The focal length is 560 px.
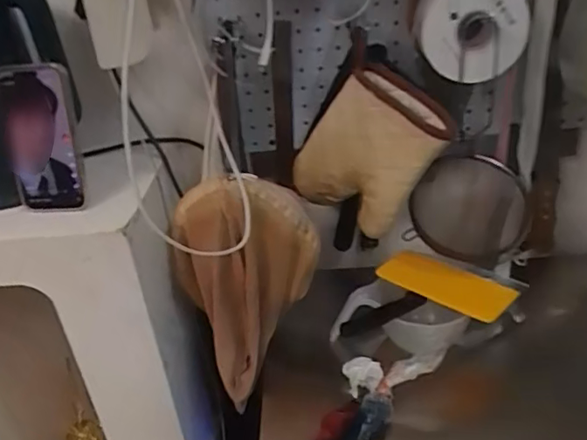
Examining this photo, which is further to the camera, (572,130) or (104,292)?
(572,130)

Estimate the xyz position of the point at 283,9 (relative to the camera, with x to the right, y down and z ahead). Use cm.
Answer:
(-1.3, -27.8, 73.6)

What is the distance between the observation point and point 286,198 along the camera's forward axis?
0.676m

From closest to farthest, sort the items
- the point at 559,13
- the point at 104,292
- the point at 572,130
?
the point at 559,13 < the point at 104,292 < the point at 572,130

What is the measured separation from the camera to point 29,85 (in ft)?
1.971

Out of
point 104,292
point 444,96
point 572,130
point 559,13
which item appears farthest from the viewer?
point 572,130

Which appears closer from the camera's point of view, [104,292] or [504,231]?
[104,292]

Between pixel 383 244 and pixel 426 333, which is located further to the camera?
pixel 383 244

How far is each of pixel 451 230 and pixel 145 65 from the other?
496mm

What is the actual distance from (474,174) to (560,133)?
247mm

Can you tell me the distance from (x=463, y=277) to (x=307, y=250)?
0.694 ft

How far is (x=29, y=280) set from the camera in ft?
2.109

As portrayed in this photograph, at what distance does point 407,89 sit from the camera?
0.621 m

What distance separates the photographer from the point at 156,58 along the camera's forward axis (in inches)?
29.53

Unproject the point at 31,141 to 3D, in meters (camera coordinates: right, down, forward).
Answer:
(-0.297, -0.088, 0.625)

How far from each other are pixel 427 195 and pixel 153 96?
41.4cm

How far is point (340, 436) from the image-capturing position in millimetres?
609

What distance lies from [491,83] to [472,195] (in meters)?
0.150

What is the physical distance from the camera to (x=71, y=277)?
0.642 m

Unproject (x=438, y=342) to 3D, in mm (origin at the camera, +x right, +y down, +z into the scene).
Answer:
(175, 149, 683)

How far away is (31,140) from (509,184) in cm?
55.3

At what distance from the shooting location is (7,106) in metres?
0.613

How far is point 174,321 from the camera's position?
0.799 meters
